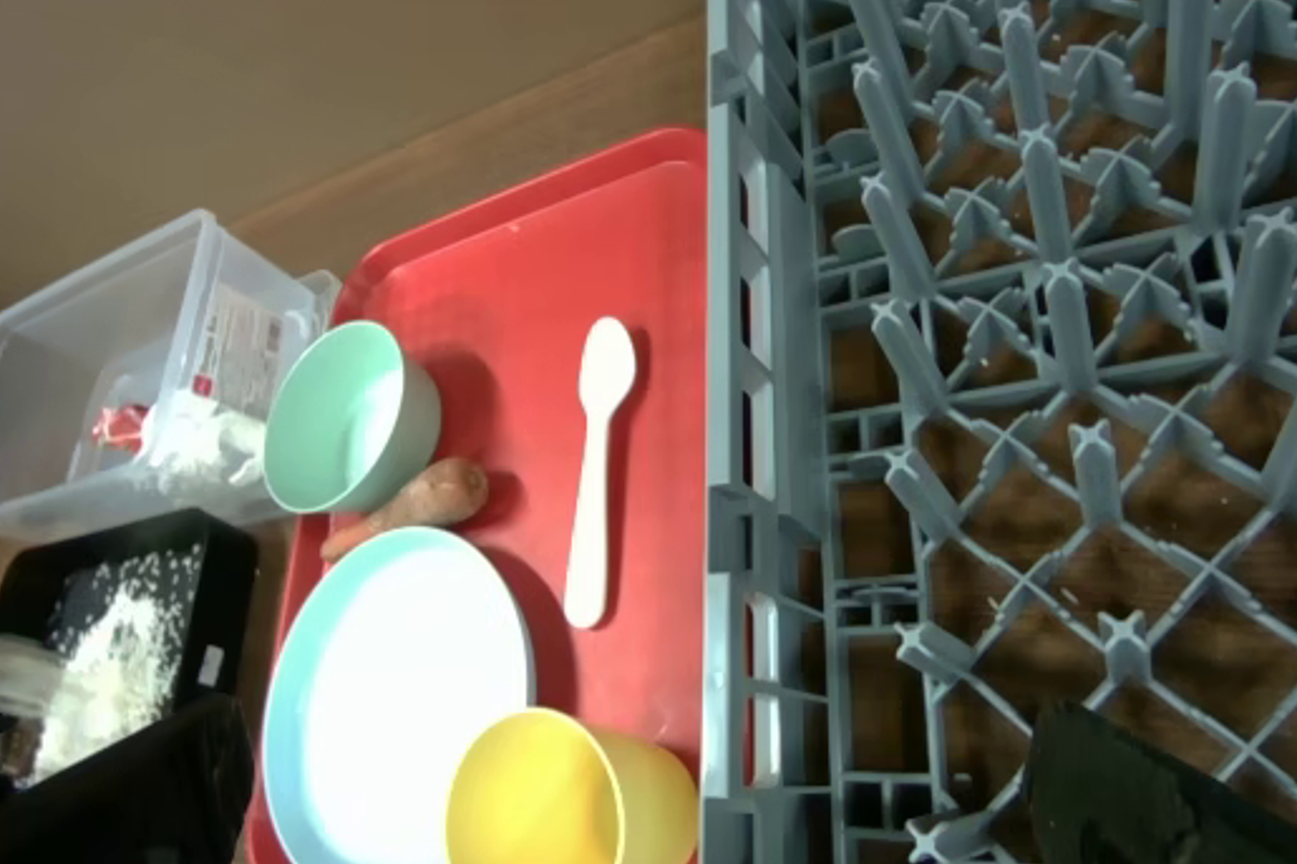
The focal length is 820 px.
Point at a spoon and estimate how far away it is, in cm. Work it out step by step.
Pixel: (610, 353)
Endpoints: (575, 625), (614, 320)
Size in pixels = sqrt((614 - 575)^2 + (625 - 320)^2) = 307 px
Actual size: about 15.9 cm
Distance = focal length * actual size / size in pixels = 820 * 15.9 / 307 = 42.5 cm
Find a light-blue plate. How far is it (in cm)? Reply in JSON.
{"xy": [404, 671], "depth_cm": 43.4}
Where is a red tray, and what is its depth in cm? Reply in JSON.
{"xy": [492, 285], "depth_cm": 51.0}
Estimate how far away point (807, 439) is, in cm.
33.1
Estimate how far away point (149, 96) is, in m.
0.59
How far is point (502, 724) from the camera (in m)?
0.30
